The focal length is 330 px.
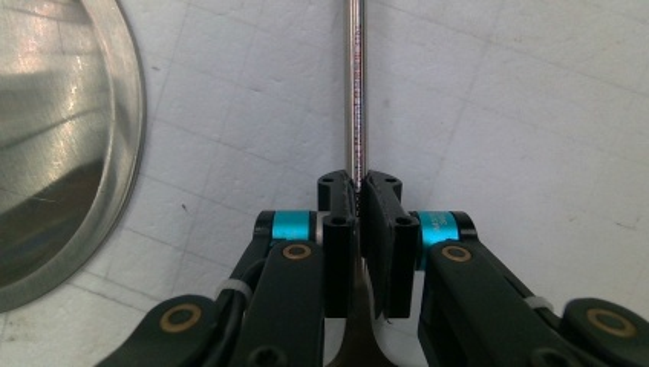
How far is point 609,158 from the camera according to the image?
0.339ft

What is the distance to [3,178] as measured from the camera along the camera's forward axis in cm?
11.2

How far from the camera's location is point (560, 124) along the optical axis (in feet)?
0.34

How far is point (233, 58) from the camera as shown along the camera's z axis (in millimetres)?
107

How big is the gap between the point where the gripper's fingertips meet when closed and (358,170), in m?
0.02

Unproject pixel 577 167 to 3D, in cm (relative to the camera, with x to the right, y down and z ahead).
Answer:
(8.0, -0.5, 10.4)

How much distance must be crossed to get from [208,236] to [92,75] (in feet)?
0.21

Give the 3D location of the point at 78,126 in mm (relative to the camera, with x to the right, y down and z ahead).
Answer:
(-83, -19, 111)

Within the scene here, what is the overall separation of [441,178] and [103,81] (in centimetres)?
11.5

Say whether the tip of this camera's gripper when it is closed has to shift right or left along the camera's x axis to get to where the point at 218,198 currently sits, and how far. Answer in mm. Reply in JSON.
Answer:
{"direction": "left", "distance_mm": 45}

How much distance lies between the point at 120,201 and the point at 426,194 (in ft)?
0.34

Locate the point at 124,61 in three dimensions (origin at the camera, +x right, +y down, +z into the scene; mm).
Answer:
(-66, -40, 108)

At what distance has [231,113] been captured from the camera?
10.9cm

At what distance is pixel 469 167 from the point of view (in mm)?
106

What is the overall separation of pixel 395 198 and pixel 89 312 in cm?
11.5

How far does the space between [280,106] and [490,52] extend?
6.8 cm

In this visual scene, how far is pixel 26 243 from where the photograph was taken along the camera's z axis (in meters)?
0.11

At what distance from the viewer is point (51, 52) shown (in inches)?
4.27

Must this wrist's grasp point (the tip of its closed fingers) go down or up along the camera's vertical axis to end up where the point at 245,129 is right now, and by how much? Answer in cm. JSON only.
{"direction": "up", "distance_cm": 2.5}

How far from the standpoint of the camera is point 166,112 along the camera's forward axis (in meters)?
0.11

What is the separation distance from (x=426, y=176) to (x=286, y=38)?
0.06 metres

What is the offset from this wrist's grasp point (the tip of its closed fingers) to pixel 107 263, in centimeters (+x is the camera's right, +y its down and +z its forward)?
(-8.5, 2.1, 0.2)
